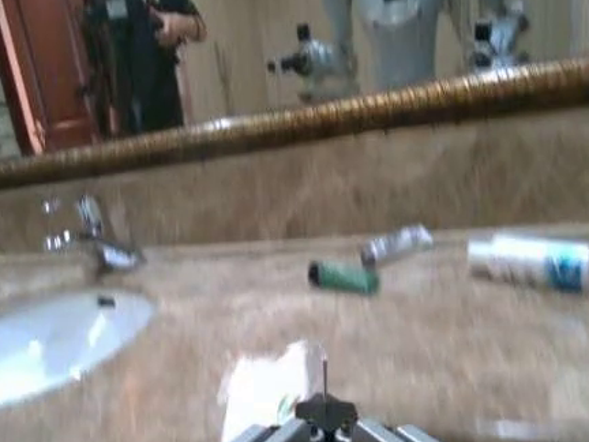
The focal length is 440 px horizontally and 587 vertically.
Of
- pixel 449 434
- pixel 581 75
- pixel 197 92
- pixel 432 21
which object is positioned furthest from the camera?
pixel 197 92

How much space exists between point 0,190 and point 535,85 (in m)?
1.170

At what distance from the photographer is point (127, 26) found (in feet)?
5.598

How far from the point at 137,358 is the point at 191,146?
37.5 cm

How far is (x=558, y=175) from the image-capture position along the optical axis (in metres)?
0.628

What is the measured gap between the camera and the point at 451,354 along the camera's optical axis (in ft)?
1.476

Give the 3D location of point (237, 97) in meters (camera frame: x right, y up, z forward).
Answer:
(-0.328, 0.532, 2.640)

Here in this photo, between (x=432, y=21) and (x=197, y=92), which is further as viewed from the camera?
(x=197, y=92)

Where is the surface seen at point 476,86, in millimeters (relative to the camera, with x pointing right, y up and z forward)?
(261, 143, 646)

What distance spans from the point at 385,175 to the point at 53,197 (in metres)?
0.772

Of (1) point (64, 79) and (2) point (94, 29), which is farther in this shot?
(1) point (64, 79)

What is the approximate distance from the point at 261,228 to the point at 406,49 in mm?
785

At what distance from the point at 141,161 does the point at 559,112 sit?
740mm

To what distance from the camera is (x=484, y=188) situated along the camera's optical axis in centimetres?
66.9

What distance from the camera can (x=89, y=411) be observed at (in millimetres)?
489

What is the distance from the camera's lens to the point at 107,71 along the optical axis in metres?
1.727

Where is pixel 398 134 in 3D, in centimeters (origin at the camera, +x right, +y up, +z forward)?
(16.4, 10.1, 70.8)

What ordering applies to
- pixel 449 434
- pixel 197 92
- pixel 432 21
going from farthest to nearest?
pixel 197 92 → pixel 432 21 → pixel 449 434

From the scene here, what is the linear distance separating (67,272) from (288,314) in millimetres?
596

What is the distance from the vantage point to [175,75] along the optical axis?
73.05 inches

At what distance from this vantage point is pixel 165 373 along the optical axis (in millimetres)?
522

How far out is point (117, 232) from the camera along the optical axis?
0.966 m
